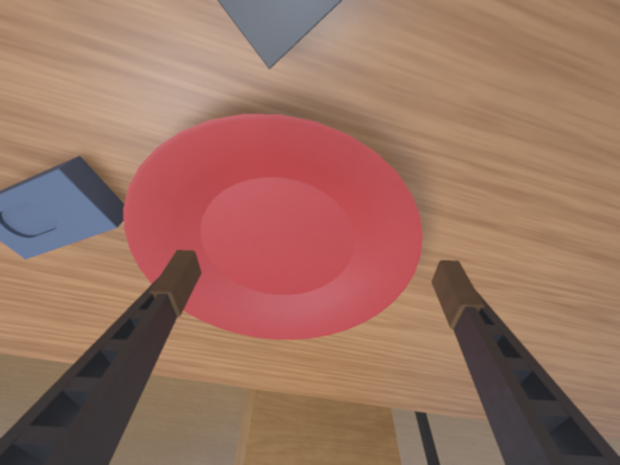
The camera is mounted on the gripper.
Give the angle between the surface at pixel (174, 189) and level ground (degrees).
about 24 degrees
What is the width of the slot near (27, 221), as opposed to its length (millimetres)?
about 23 mm
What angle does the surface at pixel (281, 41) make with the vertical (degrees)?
about 90 degrees
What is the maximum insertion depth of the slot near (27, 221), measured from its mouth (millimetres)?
about 3 mm
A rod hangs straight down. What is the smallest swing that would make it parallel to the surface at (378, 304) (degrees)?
about 67 degrees
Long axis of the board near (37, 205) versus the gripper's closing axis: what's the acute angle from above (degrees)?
about 21 degrees
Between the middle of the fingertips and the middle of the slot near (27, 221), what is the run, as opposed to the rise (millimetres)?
about 195 mm
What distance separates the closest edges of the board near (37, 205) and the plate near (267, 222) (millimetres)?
about 7 mm
